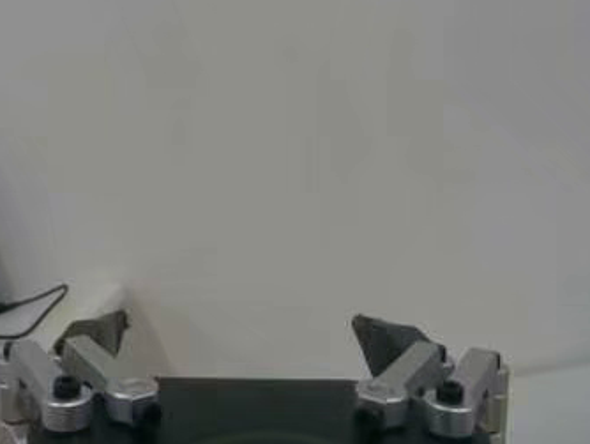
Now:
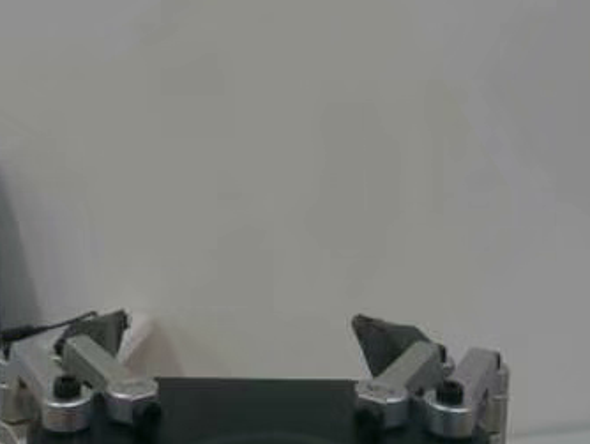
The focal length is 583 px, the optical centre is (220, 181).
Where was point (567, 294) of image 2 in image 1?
[527, 242]
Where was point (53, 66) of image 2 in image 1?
[8, 39]
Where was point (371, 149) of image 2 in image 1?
[332, 108]
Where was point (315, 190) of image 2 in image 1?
[278, 152]
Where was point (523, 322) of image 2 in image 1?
[485, 271]
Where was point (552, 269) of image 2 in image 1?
[511, 218]
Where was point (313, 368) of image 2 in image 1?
[284, 328]
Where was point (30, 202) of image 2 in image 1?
out of view
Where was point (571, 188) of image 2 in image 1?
[527, 138]
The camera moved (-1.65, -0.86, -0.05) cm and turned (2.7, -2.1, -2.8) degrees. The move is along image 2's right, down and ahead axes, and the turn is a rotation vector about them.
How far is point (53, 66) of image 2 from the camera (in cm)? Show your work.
Match in image 1: (8, 39)
Lens distortion: small
Corrected for the turn = (8, 39) rotated by (-2.7, 2.1, 2.8) degrees = (40, 60)
Parallax in x = 40 − 53 = -13 px
Pixels from centre = 40 − 220 = -180 px
Depth = (focal length × move right − pixels from centre × move ahead) ÷ parallax = (583 × (-1.65) − (-180) × (-0.05)) ÷ (-13) = (-961.95 − 9) ÷ (-13) = -970.95 ÷ (-13) = 74.7 cm
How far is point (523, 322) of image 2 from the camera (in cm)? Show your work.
Match in image 1: (485, 271)
Lens distortion: small
Corrected for the turn = (485, 271) rotated by (-2.7, 2.1, 2.8) degrees = (508, 315)
Parallax in x = 508 − 523 = -15 px
Pixels from centre = 508 − 220 = 288 px
Depth = (focal length × move right − pixels from centre × move ahead) ÷ parallax = (583 × (-1.65) − 288 × (-0.05)) ÷ (-15) = (-961.95 − (-14.4)) ÷ (-15) = -947.55 ÷ (-15) = 63.2 cm
